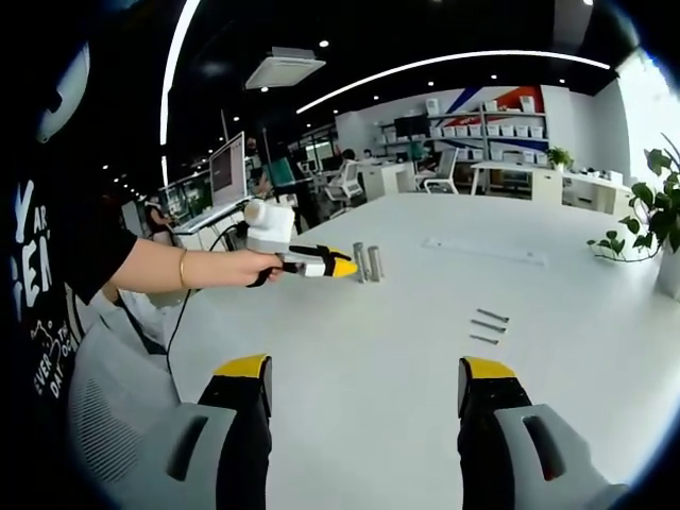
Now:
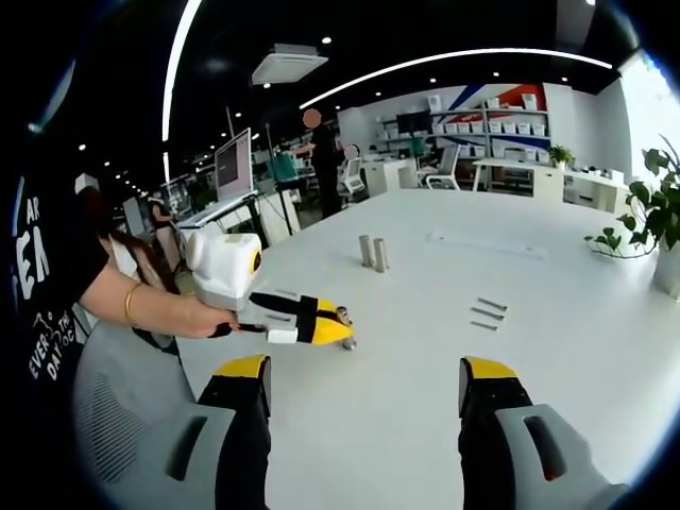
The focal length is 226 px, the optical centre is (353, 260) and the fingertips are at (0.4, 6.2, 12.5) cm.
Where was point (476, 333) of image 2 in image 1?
[476, 347]
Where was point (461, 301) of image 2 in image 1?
[460, 312]
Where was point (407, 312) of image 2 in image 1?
[403, 324]
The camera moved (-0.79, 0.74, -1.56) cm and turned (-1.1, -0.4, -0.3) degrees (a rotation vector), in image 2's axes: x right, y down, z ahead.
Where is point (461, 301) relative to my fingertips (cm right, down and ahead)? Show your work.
Match in image 1: (460, 312)
Lens distortion: small
With the camera's turn undone = (460, 312) rotated by (1.1, 0.4, 0.3) degrees = (461, 308)
Parallax in y = 308 − 301 = 7 px, too small to triangulate
Depth ≈ 31.5 cm
Right of the camera ≈ 16.6 cm
Down from the camera ≈ 6.3 cm
From the fingertips = (right, down, depth) − fingertips = (16.6, 6.3, 31.5) − (0.4, 6.2, 12.5) = (16.2, 0.1, 19.0) cm
Between the fingers? no
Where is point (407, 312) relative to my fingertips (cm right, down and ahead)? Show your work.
Match in image 1: (403, 324)
Lens distortion: small
With the camera's turn undone = (403, 324) rotated by (1.1, 0.4, 0.3) degrees = (404, 320)
Parallax in y = 320 − 312 = 8 px, too small to triangulate
Depth ≈ 32.0 cm
Right of the camera ≈ 7.9 cm
Down from the camera ≈ 7.8 cm
From the fingertips = (right, down, depth) − fingertips = (7.9, 7.8, 32.0) − (0.4, 6.2, 12.5) = (7.5, 1.6, 19.5) cm
Between the fingers? no
